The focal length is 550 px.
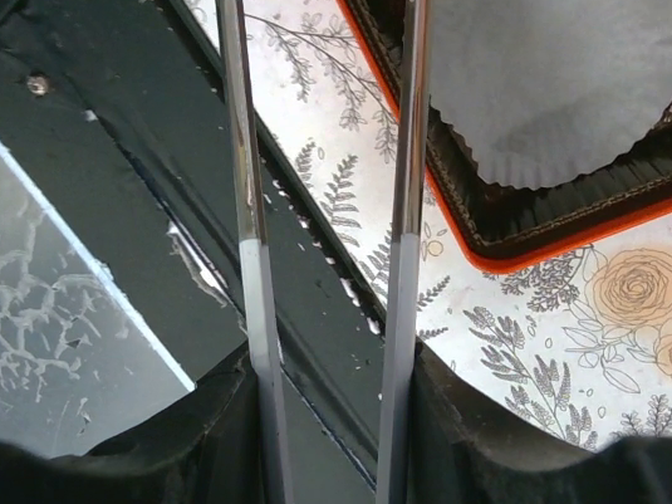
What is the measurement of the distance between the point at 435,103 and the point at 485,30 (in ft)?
0.10

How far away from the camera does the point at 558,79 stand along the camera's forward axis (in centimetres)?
20.6

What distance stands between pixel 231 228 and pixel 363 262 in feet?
0.23

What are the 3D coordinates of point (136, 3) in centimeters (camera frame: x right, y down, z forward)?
(-8.8, -10.9, 24.2)

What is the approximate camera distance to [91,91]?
0.26 metres

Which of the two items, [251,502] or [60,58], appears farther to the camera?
[60,58]

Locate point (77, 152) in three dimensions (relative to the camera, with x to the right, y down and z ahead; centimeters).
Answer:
(-13.1, -5.0, 27.8)

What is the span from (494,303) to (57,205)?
234 millimetres

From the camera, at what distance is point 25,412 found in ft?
1.23

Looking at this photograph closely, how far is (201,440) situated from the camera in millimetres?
73

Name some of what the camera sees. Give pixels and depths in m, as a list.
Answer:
- empty liner [557, 67]: 0.204 m

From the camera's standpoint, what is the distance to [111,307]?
12.36 inches

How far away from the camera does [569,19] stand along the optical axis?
0.20 m

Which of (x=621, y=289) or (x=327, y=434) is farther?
(x=327, y=434)

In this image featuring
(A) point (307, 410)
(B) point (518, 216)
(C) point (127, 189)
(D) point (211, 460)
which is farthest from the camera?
(A) point (307, 410)

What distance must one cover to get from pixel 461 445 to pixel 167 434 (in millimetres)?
42

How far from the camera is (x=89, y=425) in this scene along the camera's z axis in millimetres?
362

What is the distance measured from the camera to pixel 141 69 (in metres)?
0.25
